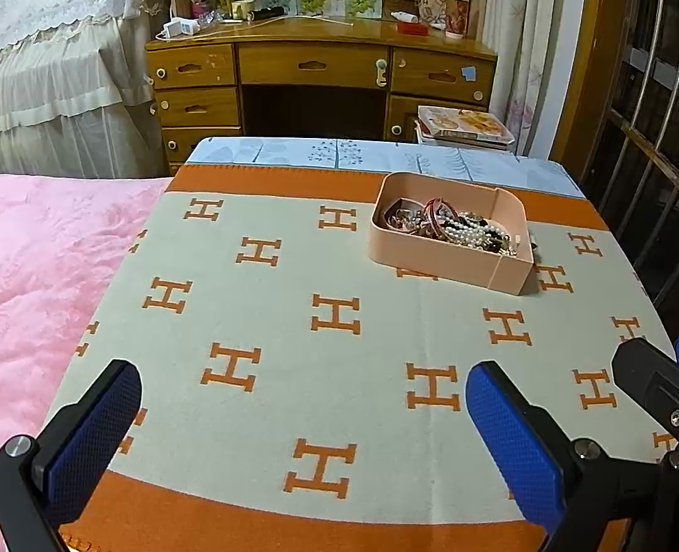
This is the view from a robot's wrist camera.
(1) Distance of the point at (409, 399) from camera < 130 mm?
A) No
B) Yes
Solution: A) No
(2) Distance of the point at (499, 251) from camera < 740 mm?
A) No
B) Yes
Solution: B) Yes
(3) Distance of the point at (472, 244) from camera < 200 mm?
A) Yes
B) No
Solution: B) No
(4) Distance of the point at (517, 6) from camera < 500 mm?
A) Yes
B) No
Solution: B) No
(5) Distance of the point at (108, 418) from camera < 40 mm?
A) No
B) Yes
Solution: A) No
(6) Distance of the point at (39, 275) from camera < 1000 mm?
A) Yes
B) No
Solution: A) Yes
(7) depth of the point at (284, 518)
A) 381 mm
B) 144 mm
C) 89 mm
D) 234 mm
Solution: D) 234 mm
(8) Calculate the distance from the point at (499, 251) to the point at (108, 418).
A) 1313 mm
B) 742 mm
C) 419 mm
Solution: C) 419 mm
